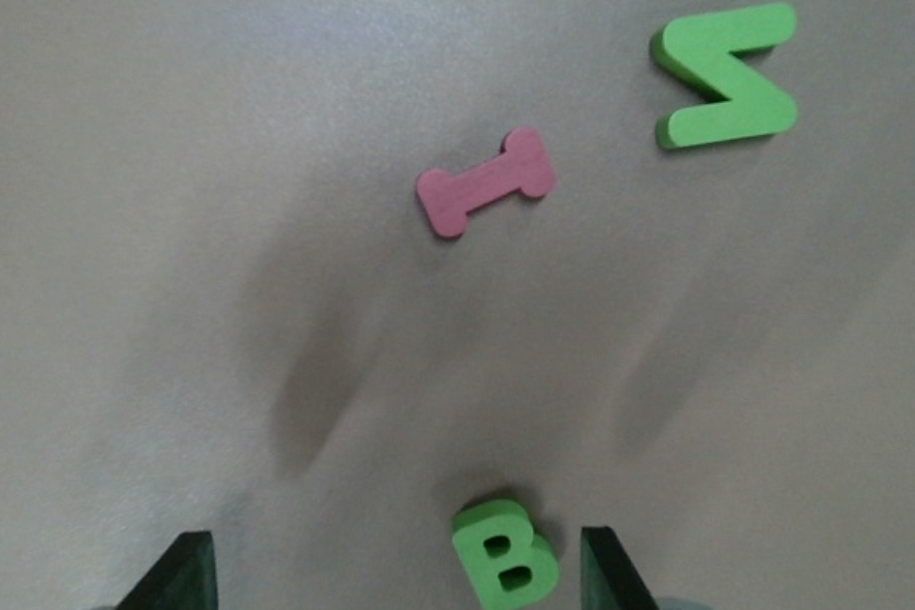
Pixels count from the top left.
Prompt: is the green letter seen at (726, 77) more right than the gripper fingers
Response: yes

